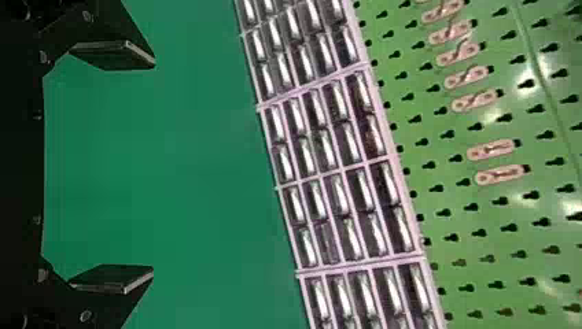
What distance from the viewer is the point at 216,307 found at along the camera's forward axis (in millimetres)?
401

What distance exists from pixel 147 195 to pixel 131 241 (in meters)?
0.057

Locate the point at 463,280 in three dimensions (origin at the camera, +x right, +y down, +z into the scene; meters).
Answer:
(0.333, 0.222, 0.573)

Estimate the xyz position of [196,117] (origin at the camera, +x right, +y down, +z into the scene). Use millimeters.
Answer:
(-147, -77, 455)

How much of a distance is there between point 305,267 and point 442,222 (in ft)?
0.960

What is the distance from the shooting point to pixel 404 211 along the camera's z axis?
0.478 meters

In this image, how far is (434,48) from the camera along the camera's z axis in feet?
2.002

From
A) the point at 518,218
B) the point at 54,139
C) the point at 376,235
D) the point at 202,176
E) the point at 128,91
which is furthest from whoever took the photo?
the point at 518,218

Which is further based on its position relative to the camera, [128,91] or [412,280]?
[412,280]

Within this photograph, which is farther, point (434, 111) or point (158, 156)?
point (434, 111)

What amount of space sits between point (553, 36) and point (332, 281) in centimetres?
59.6

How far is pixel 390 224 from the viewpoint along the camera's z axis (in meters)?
0.488

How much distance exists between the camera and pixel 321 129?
1.764 feet

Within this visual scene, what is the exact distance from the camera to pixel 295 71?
566 millimetres

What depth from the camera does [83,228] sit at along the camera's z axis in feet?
0.956

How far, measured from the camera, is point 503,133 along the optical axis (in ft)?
1.832

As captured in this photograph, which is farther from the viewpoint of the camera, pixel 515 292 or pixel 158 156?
pixel 515 292

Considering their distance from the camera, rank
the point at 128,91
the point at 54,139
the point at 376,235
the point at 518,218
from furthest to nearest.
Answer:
the point at 518,218, the point at 376,235, the point at 128,91, the point at 54,139

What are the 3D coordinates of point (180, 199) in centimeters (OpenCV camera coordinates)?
(-14.8, 4.3, 39.2)

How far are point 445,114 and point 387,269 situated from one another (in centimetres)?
33.6

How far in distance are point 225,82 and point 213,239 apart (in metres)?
0.282

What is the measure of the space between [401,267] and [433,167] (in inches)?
9.49

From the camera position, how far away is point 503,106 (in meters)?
0.559
